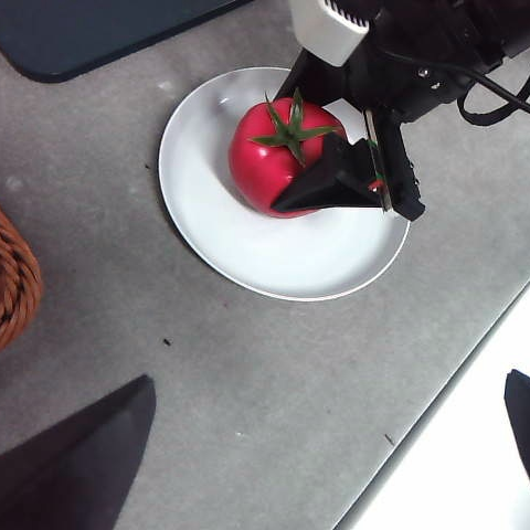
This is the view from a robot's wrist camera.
(1) Is the plate at pixel (281,260) located at the right of the gripper, in this picture?
Solution: no
(2) How far is the tomato at pixel (263,166) from the end of the gripper fingers? Answer in centimetres.
Solution: 20.9 cm
(3) Would the plate at pixel (281,260) remain out ahead of the end effector after it moves 50 cm forward?
Solution: no
